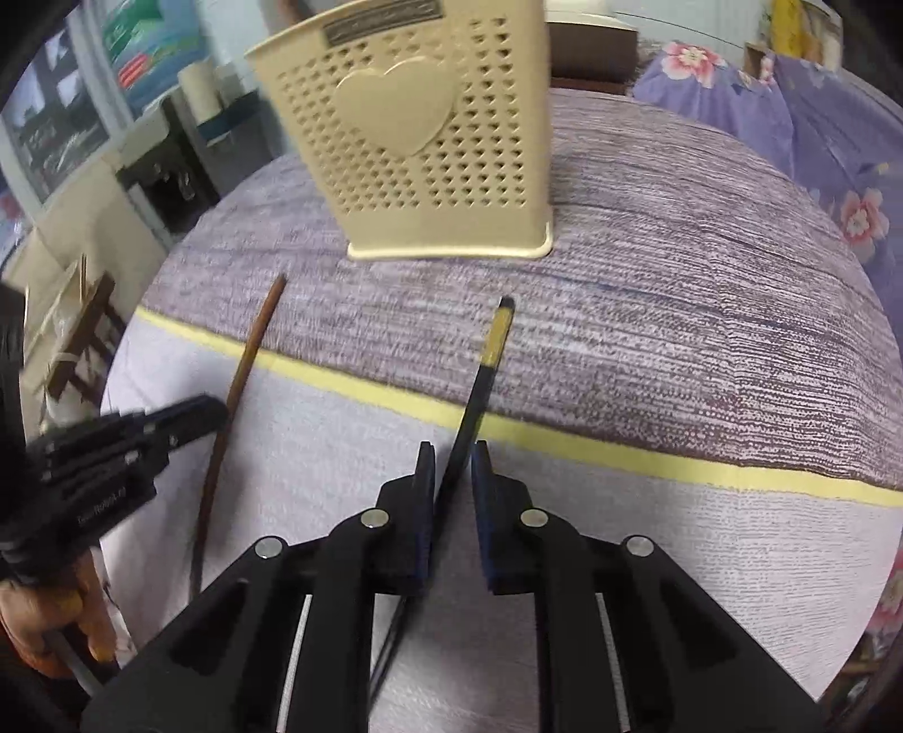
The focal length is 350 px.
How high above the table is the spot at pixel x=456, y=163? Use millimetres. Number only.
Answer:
61
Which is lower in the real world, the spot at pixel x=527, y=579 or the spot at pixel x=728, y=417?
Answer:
spot at pixel x=728, y=417
